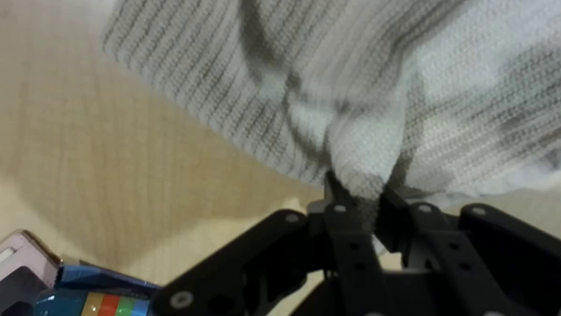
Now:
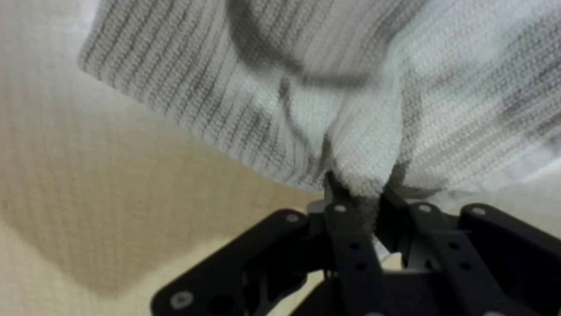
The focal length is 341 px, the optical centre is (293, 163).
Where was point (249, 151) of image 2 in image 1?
moved
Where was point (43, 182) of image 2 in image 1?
out of view
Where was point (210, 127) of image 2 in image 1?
moved
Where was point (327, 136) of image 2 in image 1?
moved
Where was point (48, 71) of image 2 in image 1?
out of view
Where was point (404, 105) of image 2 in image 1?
moved
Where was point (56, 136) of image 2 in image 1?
out of view
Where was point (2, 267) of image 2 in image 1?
[72, 22]
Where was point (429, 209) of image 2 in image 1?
on the gripper
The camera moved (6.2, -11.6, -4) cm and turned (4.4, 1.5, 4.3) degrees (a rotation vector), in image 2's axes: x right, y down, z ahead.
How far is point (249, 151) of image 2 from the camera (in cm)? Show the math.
In image 1: it moved, so can't triangulate
Estimated depth ≈ 16.4 cm
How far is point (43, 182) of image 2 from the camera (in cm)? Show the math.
In image 1: out of view, so can't triangulate
Estimated depth ≈ 19.6 cm
